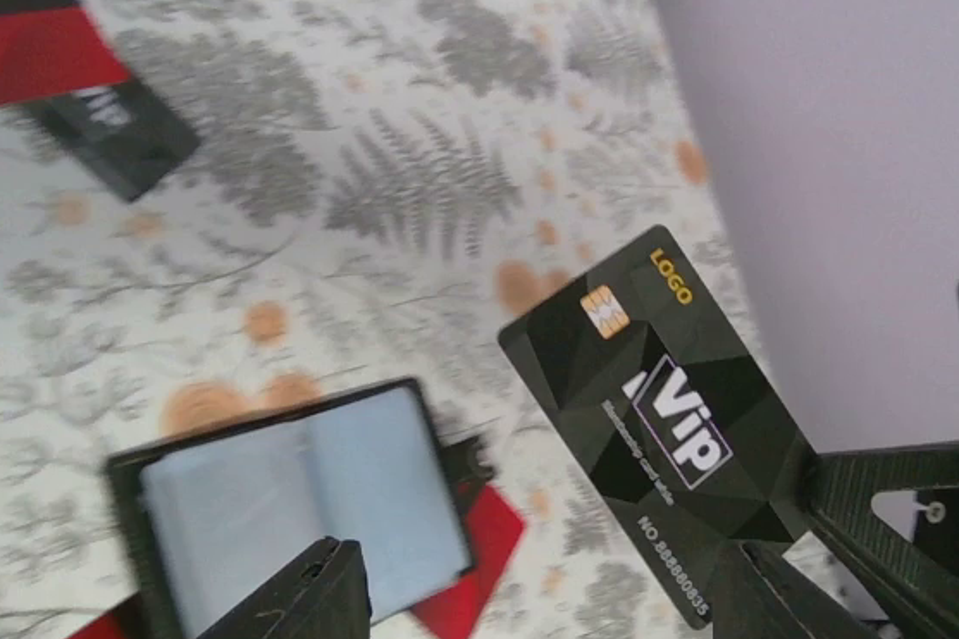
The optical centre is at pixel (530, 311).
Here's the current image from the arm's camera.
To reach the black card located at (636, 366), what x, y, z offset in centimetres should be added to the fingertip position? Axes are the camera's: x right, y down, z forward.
(2.5, -2.0, 9.6)

